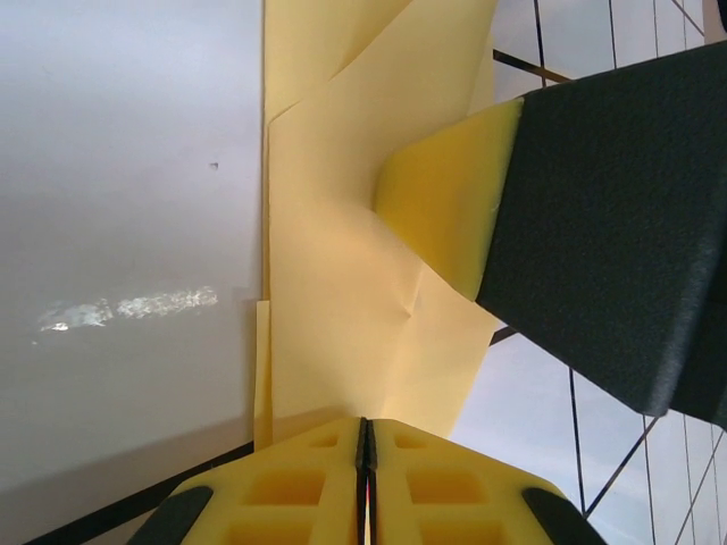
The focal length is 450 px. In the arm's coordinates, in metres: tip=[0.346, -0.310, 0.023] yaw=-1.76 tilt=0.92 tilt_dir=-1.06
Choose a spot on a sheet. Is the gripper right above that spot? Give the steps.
Sheet: at (341, 307)
Going straight down, the gripper lands at: (326, 427)
Error right in the picture ~ 0.004 m
Error up in the picture ~ 0.027 m
Picture right, in the arm's axes = (cos(yaw), sin(yaw)) = (cos(-1.76), sin(-1.76)) = (-0.188, -0.982)
Picture up, in the arm's axes = (-sin(yaw), cos(yaw)) = (0.982, -0.188)
Move = error right * picture right + error up * picture up = 0.004 * (-0.188, -0.982) + 0.027 * (0.982, -0.188) = (0.026, -0.009) m
Target = tip + move = (0.346, -0.310) + (0.026, -0.009) = (0.372, -0.319) m
Length of the move = sqrt(0.026**2 + (-0.009)**2) = 0.028 m
Lined up (within 0.02 m)? 0.028 >= 0.02, so no
